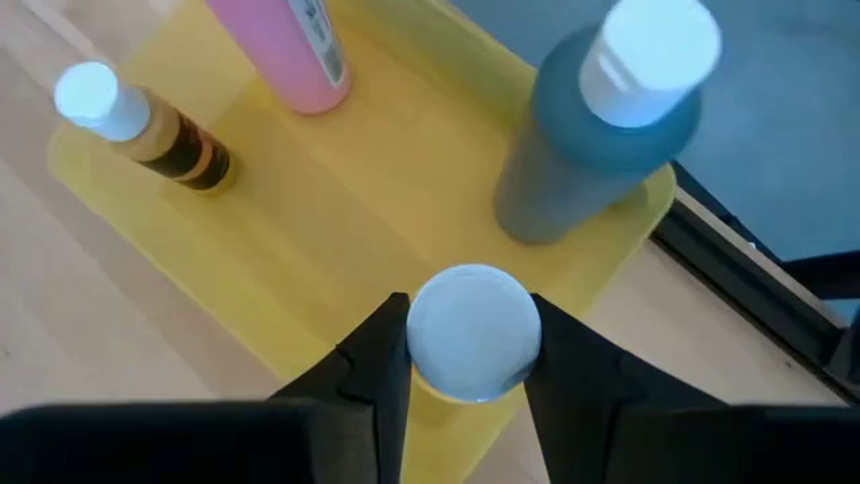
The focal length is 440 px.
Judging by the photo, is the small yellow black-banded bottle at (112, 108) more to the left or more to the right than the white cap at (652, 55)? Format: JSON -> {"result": "left"}
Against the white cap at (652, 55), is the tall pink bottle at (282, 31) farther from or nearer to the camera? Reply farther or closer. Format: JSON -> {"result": "farther"}
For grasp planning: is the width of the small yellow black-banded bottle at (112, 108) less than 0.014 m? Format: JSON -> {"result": false}
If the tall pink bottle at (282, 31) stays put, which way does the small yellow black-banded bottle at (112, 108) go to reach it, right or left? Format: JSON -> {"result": "right"}
